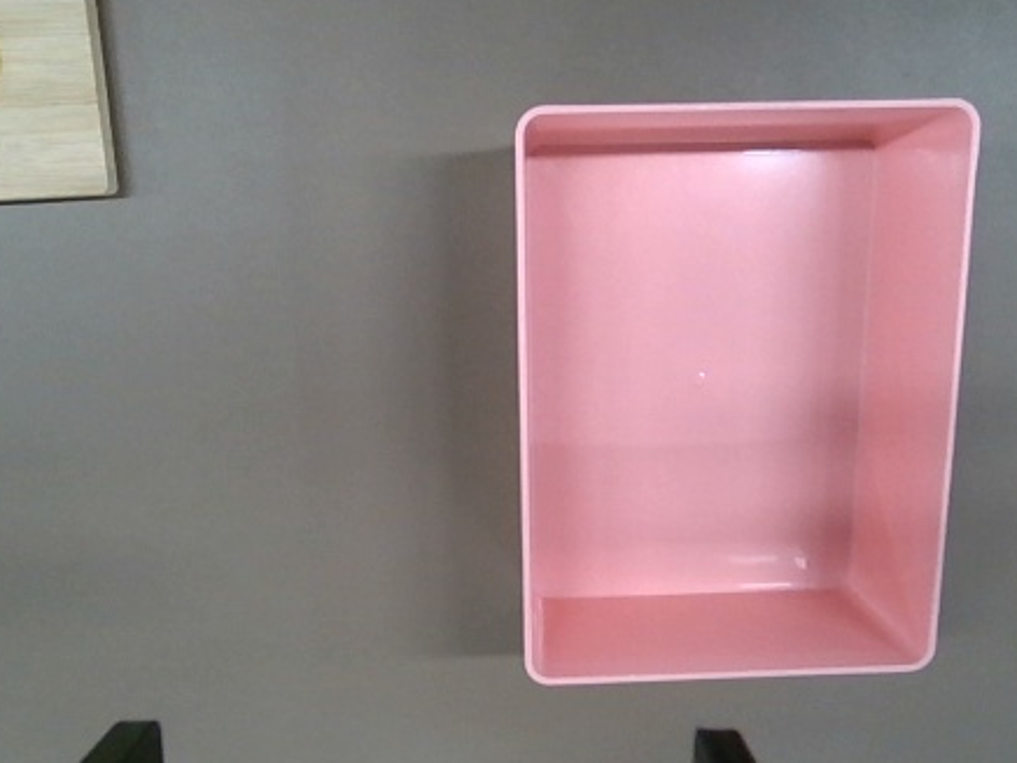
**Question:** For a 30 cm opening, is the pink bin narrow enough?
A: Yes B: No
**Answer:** A: Yes

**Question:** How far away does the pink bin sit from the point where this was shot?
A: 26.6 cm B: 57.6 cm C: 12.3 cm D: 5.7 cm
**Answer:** B: 57.6 cm

